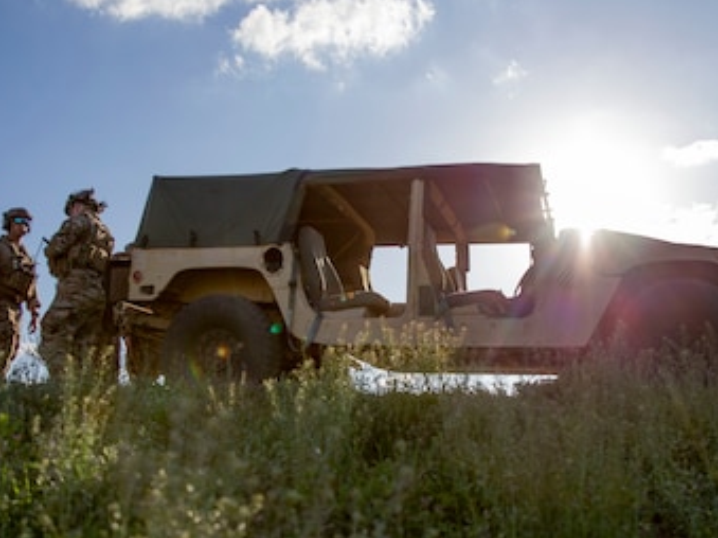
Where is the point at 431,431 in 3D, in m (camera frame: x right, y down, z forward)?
(0.42, 0.95, 4.68)

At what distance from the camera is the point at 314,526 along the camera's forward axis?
2150mm

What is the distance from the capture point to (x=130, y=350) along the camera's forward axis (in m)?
8.13

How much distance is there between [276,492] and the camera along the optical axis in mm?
2456

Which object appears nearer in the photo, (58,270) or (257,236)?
(257,236)

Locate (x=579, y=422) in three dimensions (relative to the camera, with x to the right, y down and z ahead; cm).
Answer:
(96, 67, 347)

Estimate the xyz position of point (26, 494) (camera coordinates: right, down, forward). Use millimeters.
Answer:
(-1357, 922, 3311)

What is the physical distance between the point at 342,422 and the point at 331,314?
3.45 m

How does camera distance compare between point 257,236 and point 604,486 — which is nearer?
point 604,486

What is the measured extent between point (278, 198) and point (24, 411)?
341 cm

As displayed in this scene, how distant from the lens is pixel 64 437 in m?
3.32

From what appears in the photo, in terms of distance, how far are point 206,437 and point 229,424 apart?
1137mm

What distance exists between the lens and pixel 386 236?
9.03 metres

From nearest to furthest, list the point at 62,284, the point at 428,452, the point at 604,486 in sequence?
the point at 604,486 → the point at 428,452 → the point at 62,284

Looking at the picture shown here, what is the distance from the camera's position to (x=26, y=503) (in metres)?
3.31

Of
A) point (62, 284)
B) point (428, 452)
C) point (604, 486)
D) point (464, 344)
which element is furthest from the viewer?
point (62, 284)

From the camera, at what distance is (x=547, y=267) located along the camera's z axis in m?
6.87

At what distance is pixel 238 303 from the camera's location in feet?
24.0

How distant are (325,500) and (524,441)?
4.19 feet

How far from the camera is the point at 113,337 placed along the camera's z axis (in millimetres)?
8452

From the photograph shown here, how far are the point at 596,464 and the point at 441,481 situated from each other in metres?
0.88

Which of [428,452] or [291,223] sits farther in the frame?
[291,223]

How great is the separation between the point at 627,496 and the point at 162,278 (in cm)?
550
